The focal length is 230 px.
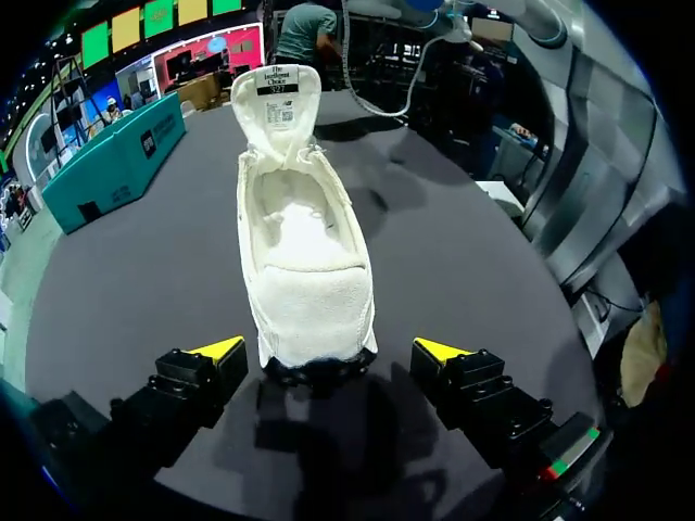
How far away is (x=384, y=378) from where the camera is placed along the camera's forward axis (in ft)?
0.526

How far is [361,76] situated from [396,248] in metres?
2.528

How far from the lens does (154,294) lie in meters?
0.189

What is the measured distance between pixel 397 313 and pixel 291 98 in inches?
8.20

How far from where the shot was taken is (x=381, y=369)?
6.49 inches

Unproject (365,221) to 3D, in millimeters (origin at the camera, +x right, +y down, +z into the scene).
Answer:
(30, -44, 267)

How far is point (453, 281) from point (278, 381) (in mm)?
190

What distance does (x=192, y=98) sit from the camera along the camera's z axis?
183.6 cm

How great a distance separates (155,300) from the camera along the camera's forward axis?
0.185m

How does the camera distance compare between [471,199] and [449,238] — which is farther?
[471,199]

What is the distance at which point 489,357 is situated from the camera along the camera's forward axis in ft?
0.220

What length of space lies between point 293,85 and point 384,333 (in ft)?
0.728

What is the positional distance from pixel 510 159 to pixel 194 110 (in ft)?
10.118

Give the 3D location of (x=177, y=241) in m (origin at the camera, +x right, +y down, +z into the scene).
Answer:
(-0.204, -0.023, 0.236)

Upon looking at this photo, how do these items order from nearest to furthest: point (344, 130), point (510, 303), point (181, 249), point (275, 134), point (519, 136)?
point (275, 134), point (510, 303), point (181, 249), point (344, 130), point (519, 136)

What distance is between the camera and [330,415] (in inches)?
5.56

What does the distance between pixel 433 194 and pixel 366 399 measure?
0.930 feet

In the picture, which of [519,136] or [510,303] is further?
[519,136]

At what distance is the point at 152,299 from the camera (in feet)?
0.607

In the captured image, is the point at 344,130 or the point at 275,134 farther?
the point at 344,130

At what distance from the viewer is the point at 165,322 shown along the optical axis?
0.565ft

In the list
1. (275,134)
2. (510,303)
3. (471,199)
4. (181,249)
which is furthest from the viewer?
(471,199)

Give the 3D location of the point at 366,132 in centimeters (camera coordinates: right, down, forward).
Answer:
(5.8, -27.8, 44.7)
